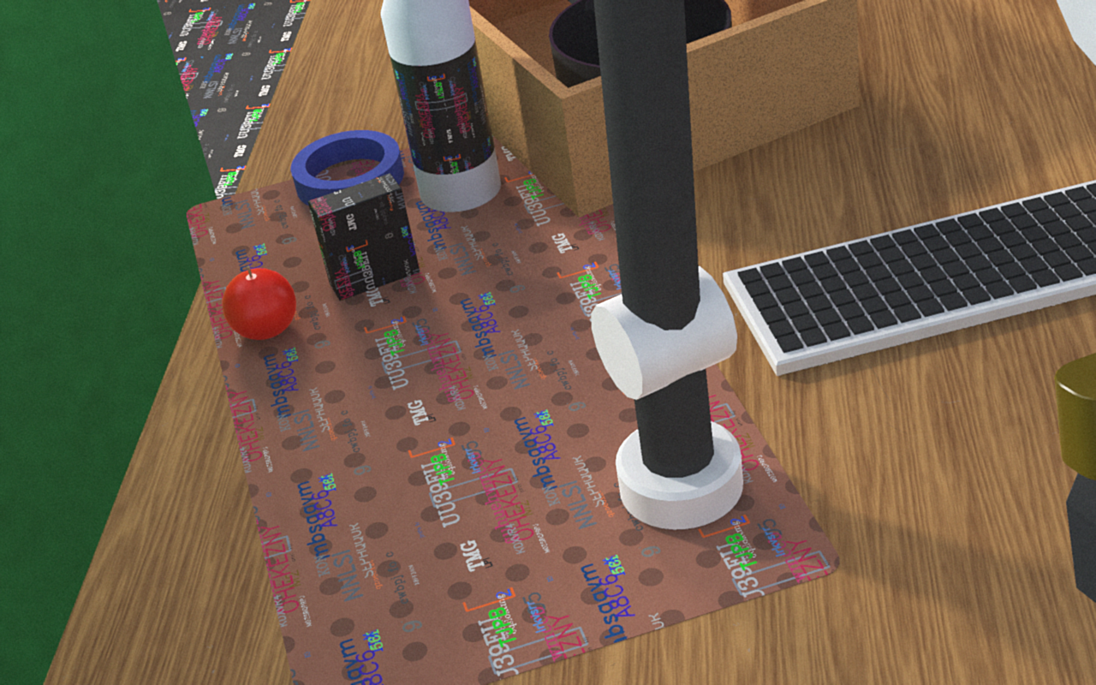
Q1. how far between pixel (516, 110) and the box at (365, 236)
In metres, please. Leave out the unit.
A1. 0.21

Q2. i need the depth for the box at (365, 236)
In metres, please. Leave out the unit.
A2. 1.40

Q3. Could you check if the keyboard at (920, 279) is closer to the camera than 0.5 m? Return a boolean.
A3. false

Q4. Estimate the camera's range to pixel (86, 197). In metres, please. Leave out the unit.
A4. 2.04

